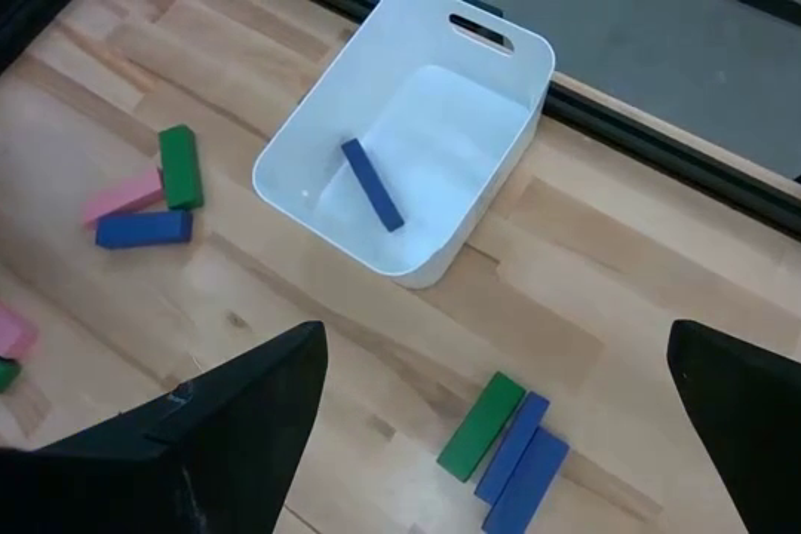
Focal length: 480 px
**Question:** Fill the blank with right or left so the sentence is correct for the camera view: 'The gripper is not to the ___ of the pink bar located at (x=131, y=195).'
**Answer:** Left.

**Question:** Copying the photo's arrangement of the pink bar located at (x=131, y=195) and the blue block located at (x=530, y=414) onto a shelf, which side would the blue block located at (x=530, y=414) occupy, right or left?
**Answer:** Right.

